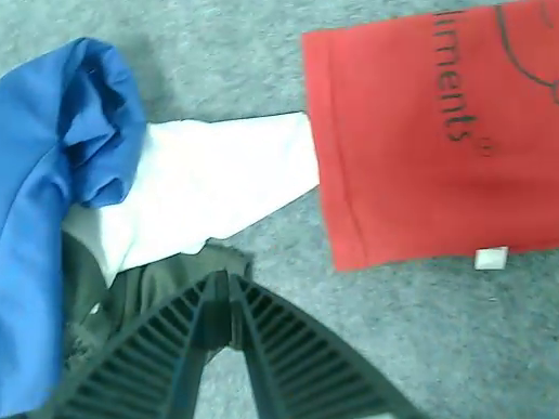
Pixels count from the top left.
**Question:** Estimate the camera's range to the white shirt near (217, 181).
1: 14.7 centimeters
2: 29.0 centimeters
**Answer:** 2

**Question:** Depth-wise, the blue shirt near (0, 223) or the dark cloth near (145, 278): which comes first?
1: the blue shirt
2: the dark cloth
**Answer:** 1

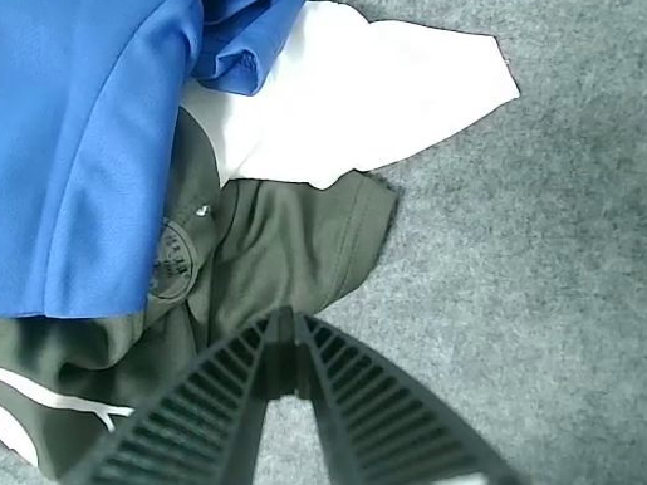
**Question:** Estimate the camera's range to the white shirt near (354, 102).
1: 42.5 centimeters
2: 25.5 centimeters
3: 15.3 centimeters
**Answer:** 2

**Question:** Depth-wise, the surface at (588, 398) or the blue shirt near (53, 114): which comes first?
1: the blue shirt near (53, 114)
2: the surface at (588, 398)
**Answer:** 1

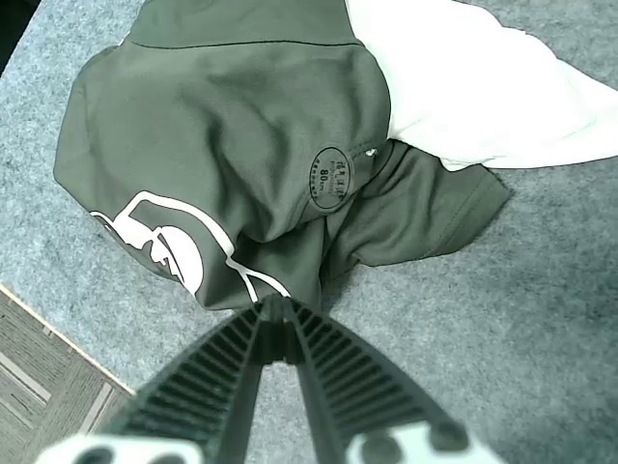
**Question:** Estimate the camera's range to the green shirt near (223, 156).
1: 193.9 centimeters
2: 22.2 centimeters
3: 94.1 centimeters
4: 45.7 centimeters
**Answer:** 2

